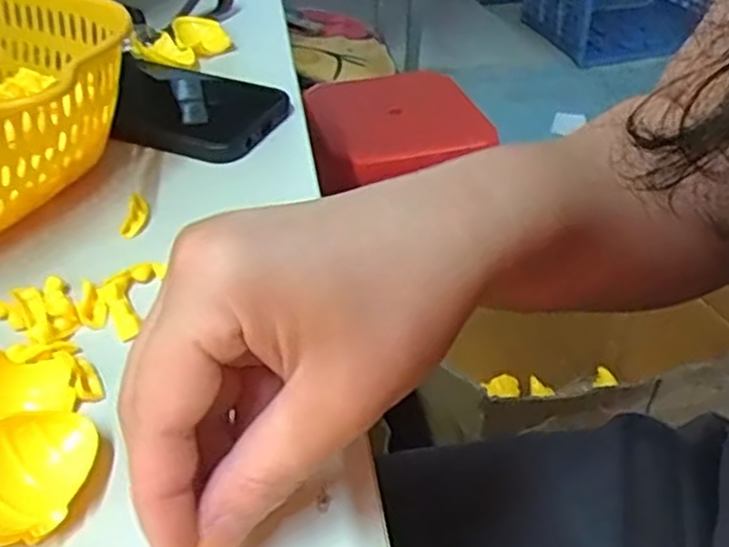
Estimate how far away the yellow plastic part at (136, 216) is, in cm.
36.2
